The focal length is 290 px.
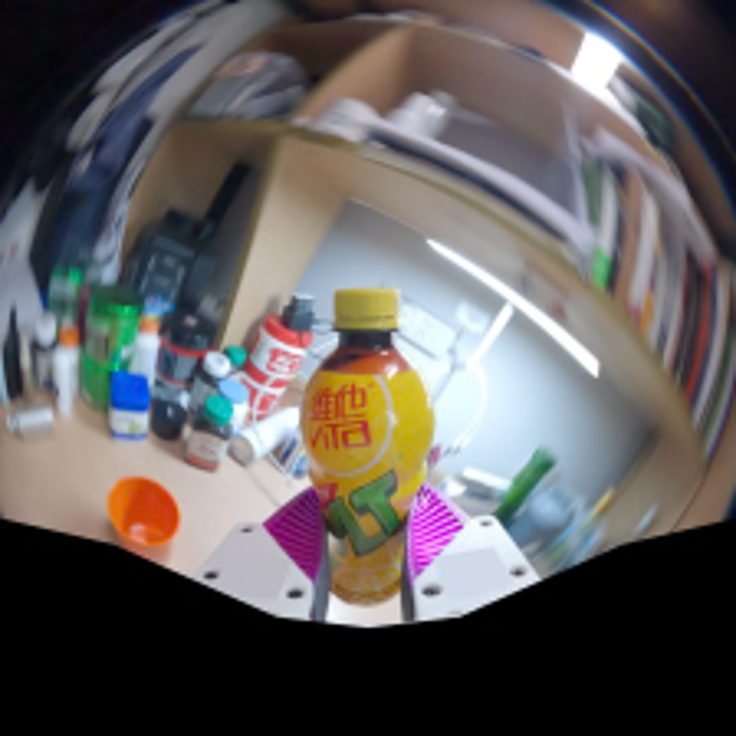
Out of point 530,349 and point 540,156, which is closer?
point 540,156

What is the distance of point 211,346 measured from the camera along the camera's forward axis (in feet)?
1.455

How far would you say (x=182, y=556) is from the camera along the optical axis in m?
0.206

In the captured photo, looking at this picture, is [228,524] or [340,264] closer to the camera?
[228,524]

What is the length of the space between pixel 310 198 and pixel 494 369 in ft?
1.695

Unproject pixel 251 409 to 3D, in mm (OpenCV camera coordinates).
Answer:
(-225, 81, 510)

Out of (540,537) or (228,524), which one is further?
(540,537)

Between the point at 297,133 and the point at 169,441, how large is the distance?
46.0 cm

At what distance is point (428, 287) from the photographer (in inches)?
24.38

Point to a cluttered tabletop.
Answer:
(83,494)

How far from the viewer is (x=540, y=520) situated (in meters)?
0.355

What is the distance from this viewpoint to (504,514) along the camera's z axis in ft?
1.518

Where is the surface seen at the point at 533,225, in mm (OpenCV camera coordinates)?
(121, -104, 166)

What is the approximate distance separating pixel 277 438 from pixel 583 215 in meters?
0.568

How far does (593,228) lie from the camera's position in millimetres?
244

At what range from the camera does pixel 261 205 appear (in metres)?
0.322

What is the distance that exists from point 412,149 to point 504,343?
0.513 meters

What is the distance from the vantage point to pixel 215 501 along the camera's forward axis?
1.020 ft

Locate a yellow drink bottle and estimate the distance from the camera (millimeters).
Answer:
(366,451), 87 millimeters
